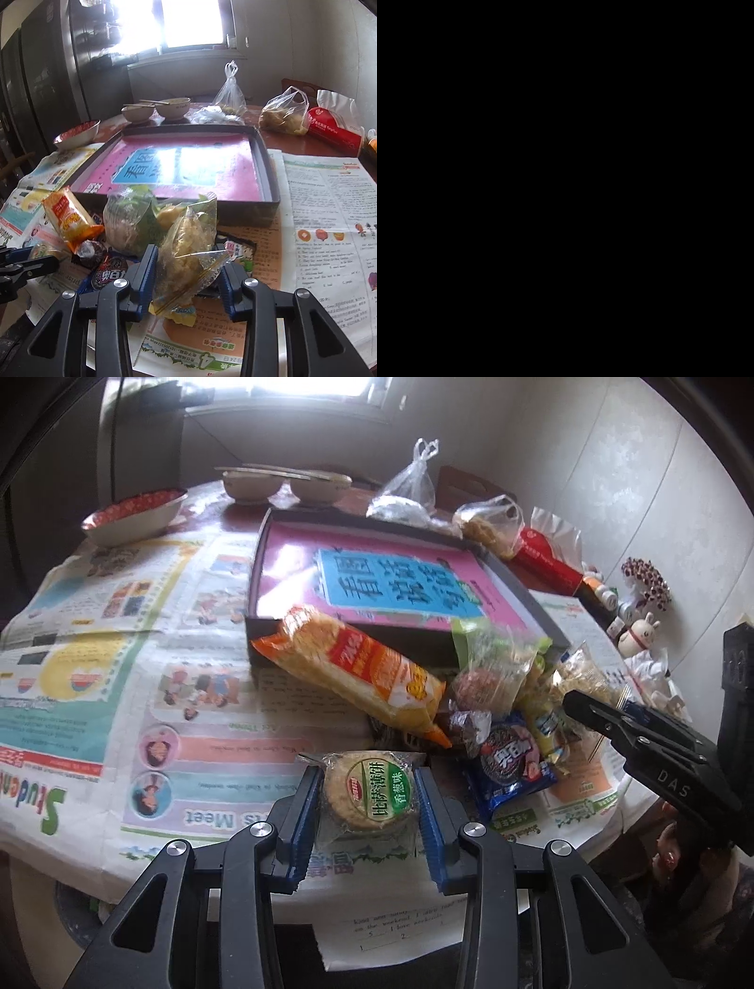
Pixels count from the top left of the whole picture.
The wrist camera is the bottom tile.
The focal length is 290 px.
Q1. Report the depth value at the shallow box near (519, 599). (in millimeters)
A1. Roughly 316 mm.

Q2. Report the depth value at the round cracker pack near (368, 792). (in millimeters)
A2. Roughly 107 mm.

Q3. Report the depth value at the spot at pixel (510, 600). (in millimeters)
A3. Roughly 324 mm.

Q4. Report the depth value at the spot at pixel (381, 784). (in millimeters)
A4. Roughly 110 mm.

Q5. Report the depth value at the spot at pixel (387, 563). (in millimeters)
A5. Roughly 302 mm.

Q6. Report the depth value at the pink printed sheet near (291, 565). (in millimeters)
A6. Roughly 249 mm.

